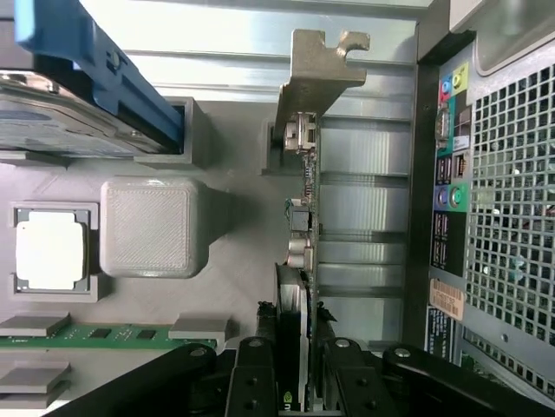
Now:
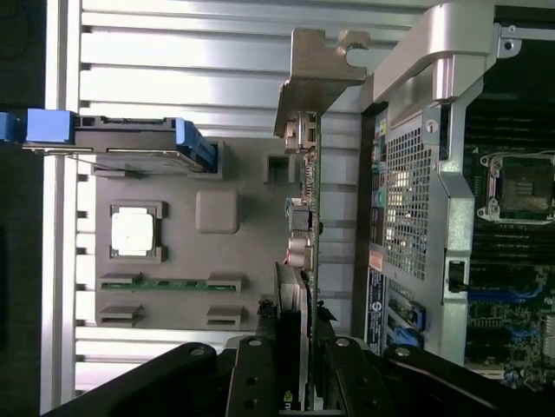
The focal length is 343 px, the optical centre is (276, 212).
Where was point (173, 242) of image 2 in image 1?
[117, 267]
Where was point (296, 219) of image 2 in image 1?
moved
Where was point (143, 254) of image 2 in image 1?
[69, 286]
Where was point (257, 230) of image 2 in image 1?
[253, 247]
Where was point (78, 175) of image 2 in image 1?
out of view
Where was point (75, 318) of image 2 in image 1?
out of view
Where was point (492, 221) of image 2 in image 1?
out of view
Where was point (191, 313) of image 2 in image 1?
hidden
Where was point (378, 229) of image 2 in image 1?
[450, 248]
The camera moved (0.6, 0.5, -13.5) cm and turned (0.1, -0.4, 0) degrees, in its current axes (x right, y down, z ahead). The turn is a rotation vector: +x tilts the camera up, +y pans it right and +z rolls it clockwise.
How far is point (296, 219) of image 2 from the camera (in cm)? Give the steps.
Match in image 1: it moved, so can't triangulate
Depth ≈ 14.8 cm
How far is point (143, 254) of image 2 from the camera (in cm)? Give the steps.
Match in image 1: (69, 286)
Lens distortion: small
Without the rotation = (69, 286) rotated by (-0.1, 0.4, 0) degrees = (72, 286)
Parallax in x = 72 - 143 = -71 px
Pixels from centre = 72 - 276 = -204 px
Depth = (focal length · move right - pixels from centre · move ahead) / parallax = (343 · 0.6 - (-204) · (-13.5)) / (-71) = (205.8 - 2754) / (-71) = -2548.2 / (-71) = 35.9 cm
